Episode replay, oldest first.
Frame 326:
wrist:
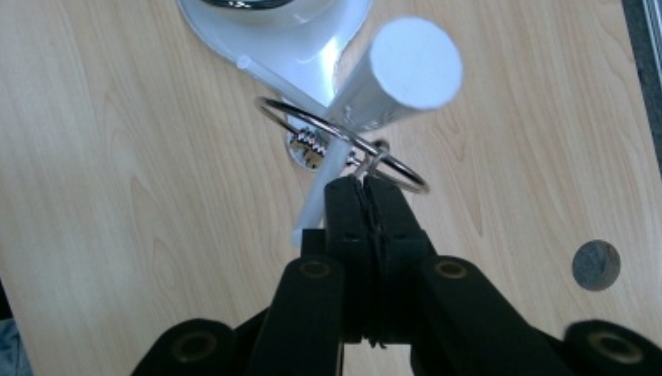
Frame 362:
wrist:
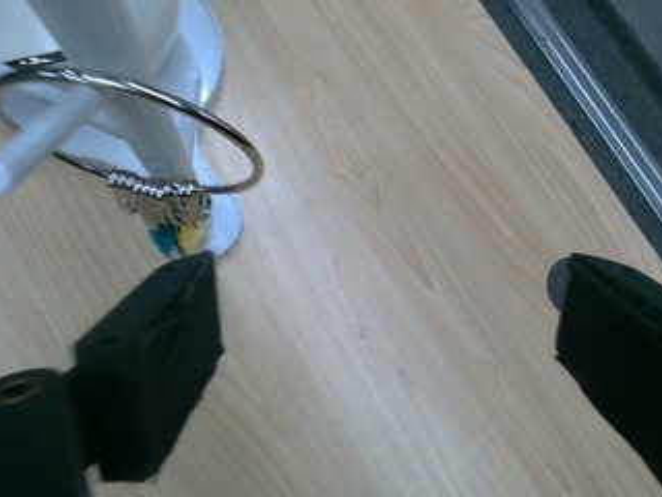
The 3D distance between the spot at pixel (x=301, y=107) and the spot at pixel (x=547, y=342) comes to 26.0 centimetres.
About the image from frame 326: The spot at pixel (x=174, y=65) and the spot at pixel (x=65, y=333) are 24.3 centimetres apart.
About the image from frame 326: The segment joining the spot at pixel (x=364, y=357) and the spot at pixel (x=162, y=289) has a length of 18.8 centimetres.
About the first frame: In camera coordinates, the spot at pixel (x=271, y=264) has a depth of 33.2 centimetres.
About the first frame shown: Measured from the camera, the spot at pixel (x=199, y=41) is 31.4 centimetres away.
